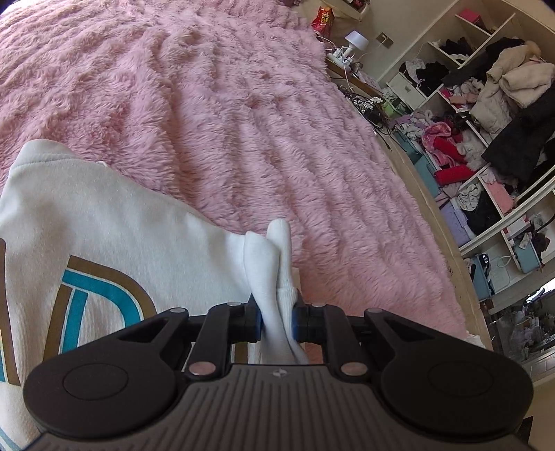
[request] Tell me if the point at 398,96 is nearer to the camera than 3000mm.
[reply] yes
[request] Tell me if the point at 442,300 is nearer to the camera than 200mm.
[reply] no
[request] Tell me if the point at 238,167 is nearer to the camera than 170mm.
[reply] no
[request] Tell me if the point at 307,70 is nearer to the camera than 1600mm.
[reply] yes
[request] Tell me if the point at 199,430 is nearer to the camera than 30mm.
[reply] no
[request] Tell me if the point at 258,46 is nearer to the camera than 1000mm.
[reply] yes
